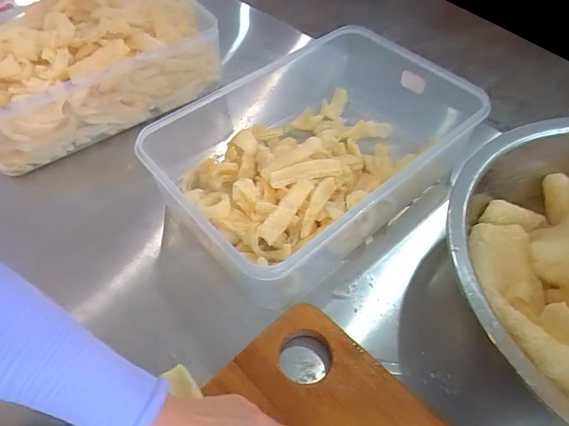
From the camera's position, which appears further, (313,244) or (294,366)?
(294,366)

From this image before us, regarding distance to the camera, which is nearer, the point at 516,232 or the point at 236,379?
the point at 236,379

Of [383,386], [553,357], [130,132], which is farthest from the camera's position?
[130,132]

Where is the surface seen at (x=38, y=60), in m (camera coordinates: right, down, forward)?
(-0.315, -0.196, 0.533)

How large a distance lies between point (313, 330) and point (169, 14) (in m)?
0.506

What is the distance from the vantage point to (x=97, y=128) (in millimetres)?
573

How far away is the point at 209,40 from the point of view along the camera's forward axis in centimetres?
58.6

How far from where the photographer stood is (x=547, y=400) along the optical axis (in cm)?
28.8

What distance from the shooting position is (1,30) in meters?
0.555

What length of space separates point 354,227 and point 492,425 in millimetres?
278

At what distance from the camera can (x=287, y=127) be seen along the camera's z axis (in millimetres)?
588

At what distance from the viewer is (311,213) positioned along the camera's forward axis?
1.496ft

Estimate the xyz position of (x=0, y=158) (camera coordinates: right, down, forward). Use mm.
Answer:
(-369, -70, 540)

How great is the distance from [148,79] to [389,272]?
40.3 cm

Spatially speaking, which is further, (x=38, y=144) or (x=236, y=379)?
(x=38, y=144)

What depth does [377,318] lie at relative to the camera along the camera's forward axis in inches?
17.45

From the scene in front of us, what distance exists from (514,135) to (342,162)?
188 mm

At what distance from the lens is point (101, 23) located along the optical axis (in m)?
0.554

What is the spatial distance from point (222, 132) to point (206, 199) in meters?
0.116

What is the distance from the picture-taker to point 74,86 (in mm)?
522

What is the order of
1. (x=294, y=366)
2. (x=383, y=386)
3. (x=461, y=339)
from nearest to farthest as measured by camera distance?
(x=383, y=386) → (x=294, y=366) → (x=461, y=339)

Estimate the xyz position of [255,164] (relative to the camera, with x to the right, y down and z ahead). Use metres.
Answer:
(-0.037, -0.062, 0.535)

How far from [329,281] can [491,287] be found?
16.2cm
